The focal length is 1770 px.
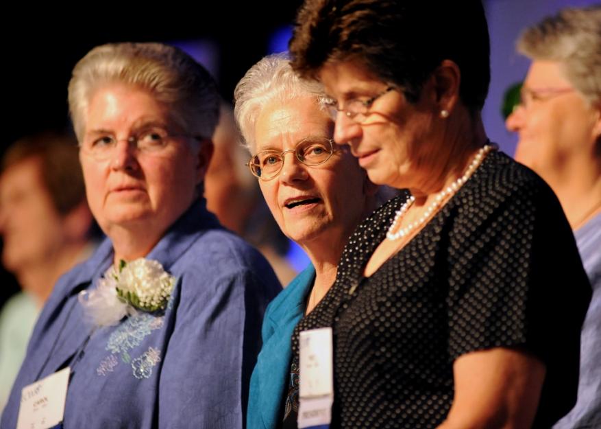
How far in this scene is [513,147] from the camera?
22.9 ft

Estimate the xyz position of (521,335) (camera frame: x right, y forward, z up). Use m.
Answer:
(0.36, 2.88, -0.20)

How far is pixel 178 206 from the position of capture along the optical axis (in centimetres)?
581

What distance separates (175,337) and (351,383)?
1.81 meters

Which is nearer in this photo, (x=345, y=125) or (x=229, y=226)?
(x=345, y=125)

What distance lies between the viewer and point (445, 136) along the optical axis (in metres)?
3.32

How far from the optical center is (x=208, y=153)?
6086 mm

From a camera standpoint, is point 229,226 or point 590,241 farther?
point 229,226

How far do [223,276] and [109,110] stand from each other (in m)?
0.89

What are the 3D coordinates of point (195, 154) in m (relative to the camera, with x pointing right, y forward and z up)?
(-0.35, 5.96, 0.20)

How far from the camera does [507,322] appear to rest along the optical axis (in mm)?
2924

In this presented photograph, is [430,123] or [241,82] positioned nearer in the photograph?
[430,123]

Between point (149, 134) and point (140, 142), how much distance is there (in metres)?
0.04

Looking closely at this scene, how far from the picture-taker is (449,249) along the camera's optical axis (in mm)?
3109

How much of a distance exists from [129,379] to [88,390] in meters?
0.21

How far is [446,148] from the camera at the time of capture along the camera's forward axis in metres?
3.34

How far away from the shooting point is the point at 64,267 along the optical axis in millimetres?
10023

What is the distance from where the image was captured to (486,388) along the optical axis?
9.52 ft

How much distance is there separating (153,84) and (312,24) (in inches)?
98.7

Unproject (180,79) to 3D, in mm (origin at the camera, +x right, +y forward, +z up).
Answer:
(-396, 5836, 446)

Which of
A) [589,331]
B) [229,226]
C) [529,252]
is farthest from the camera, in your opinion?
[229,226]

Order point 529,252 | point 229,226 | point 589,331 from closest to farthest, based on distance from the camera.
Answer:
1. point 529,252
2. point 589,331
3. point 229,226

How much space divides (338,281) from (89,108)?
2525mm
